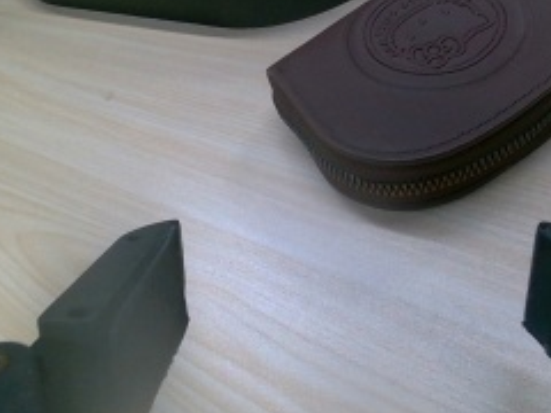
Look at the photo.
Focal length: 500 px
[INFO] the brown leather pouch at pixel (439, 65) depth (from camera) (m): 0.16
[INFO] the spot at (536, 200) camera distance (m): 0.15
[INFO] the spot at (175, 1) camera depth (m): 0.26
